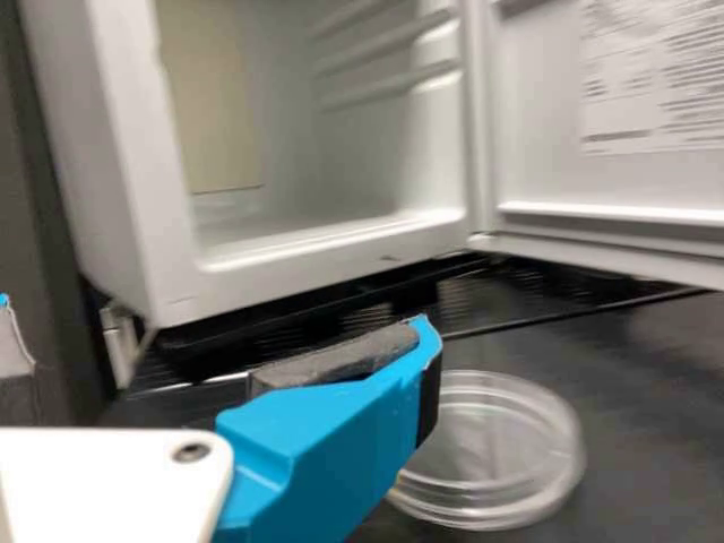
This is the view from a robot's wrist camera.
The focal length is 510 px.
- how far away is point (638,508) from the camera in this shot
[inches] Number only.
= 7.8
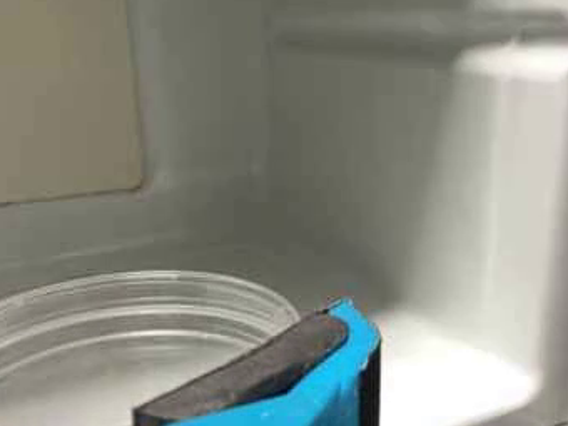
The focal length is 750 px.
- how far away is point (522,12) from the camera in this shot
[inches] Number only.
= 10.9
